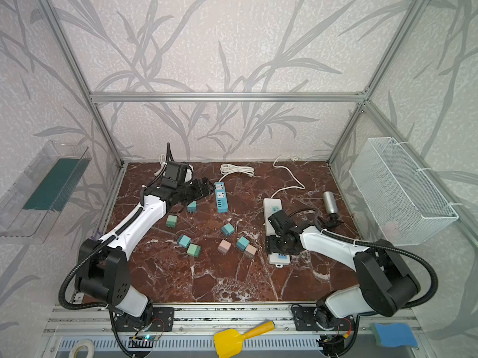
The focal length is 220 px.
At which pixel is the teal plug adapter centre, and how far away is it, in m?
(228, 229), 0.959 m
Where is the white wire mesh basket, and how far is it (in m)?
(410, 208), 0.632 m
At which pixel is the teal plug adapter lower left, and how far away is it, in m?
(184, 240), 0.925 m
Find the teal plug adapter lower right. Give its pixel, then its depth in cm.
(243, 242), 91.8 cm
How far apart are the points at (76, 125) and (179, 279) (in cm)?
75.4
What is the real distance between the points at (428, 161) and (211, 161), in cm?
89.6
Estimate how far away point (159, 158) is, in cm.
124.6
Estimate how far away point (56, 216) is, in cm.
63.9
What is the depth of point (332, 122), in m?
1.106
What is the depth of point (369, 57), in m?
0.864
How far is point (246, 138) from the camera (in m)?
1.188
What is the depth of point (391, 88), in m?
0.860
